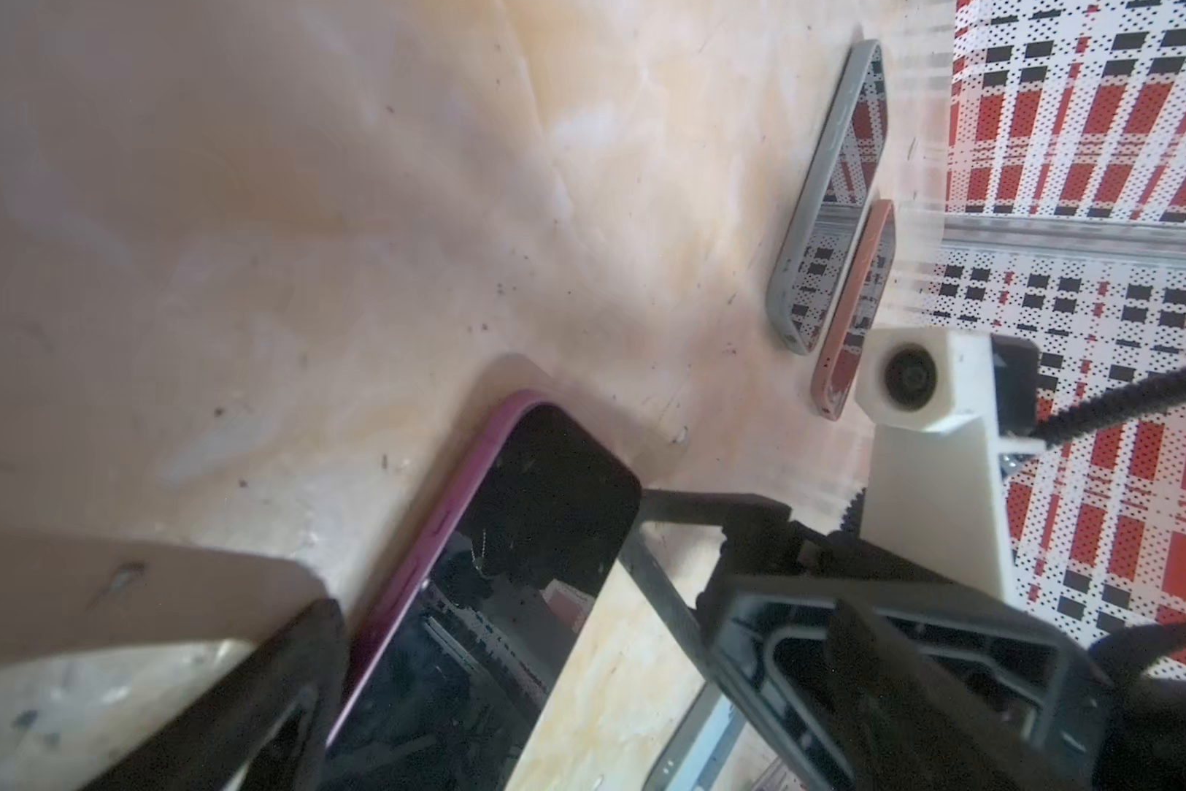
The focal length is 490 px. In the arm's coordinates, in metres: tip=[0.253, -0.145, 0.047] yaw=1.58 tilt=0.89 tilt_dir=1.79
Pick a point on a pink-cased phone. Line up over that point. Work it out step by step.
Pink-cased phone: pixel (412, 570)
Going straight down, the gripper lands at: (481, 562)
Error right in the picture ≈ -0.013 m
Error up in the picture ≈ 0.005 m
Picture right, in the arm's axes = (cos(yaw), sin(yaw)) = (cos(1.58), sin(1.58)) = (-0.009, 1.000)
Picture up, in the arm's axes = (-sin(yaw), cos(yaw)) = (-1.000, -0.009)
Move = error right × picture right + error up × picture up = -0.013 × (-0.009, 1.000) + 0.005 × (-1.000, -0.009) = (-0.005, -0.013) m
New position = tip + move = (0.253, -0.145) + (-0.005, -0.013) = (0.248, -0.158) m
Distance to move = √((-0.005)² + (-0.013)²) = 0.014 m
Lined up before moving (within 0.02 m)? 0.014 < 0.02, so yes
